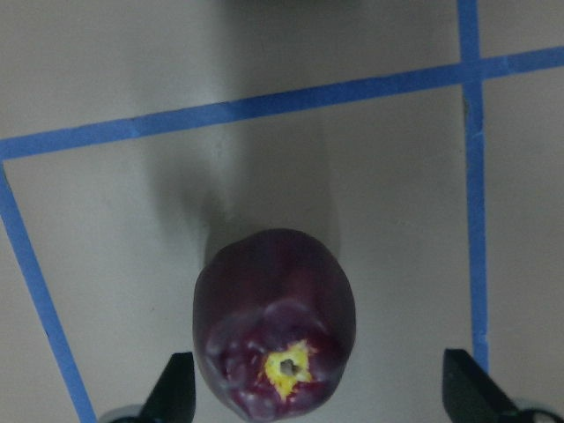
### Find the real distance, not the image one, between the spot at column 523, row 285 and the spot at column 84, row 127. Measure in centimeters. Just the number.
24.7

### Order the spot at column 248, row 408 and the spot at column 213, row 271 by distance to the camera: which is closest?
spot at column 248, row 408

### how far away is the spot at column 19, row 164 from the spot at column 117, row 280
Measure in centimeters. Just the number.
7.3

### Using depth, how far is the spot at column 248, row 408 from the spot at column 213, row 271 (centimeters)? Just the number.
5.7

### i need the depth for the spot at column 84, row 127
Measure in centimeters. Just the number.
19.1

